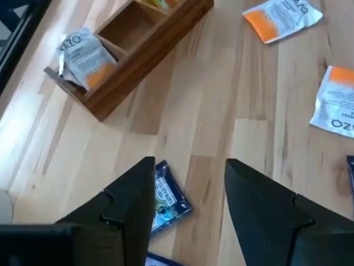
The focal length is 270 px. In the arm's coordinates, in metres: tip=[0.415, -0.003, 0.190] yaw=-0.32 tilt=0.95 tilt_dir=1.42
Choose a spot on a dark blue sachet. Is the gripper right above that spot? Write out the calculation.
Dark blue sachet: at (168, 197)
Going straight down, the gripper lands at: (225, 247)
Offset right in the image ≈ -0.054 m
Offset up in the image ≈ 0.049 m
Image right, in the arm's axes = (cos(yaw), sin(yaw)) = (cos(-0.32), sin(-0.32)) = (0.949, -0.315)
Image up, in the arm's axes = (-sin(yaw), cos(yaw)) = (0.315, 0.949)
Move = offset right × image right + offset up × image up = -0.054 × (0.949, -0.315) + 0.049 × (0.315, 0.949) = (-0.036, 0.064) m
New position = tip + move = (0.415, -0.003) + (-0.036, 0.064) = (0.379, 0.061) m
Distance to move = √((-0.036)² + 0.064²) = 0.073 m
Lined up (within 0.02 m)? 0.073 ≥ 0.02, so no
